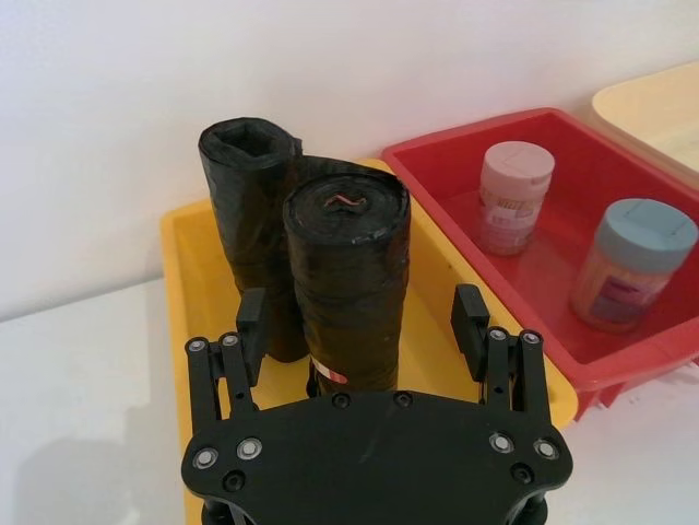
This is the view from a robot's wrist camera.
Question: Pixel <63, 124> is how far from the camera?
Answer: 10.2in

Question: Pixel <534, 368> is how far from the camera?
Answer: 5.6in

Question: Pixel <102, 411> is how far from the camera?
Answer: 11.4in

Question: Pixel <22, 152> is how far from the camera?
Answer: 10.3in

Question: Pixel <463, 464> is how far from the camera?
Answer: 4.0in

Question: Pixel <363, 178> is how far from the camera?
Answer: 6.8in

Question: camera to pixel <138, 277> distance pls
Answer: 14.3in

